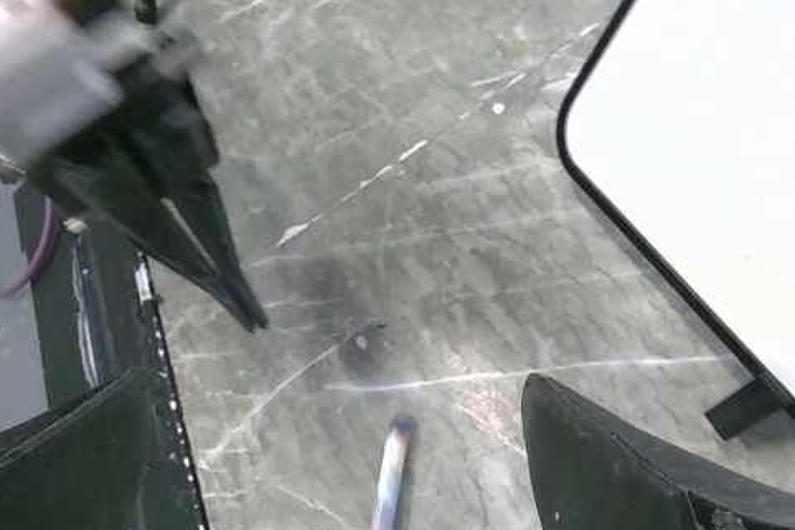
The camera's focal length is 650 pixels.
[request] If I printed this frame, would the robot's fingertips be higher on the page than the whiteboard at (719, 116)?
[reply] no
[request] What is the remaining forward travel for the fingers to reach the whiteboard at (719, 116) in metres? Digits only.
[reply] 0.121
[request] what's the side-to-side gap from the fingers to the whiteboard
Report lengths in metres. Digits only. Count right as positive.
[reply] 0.134
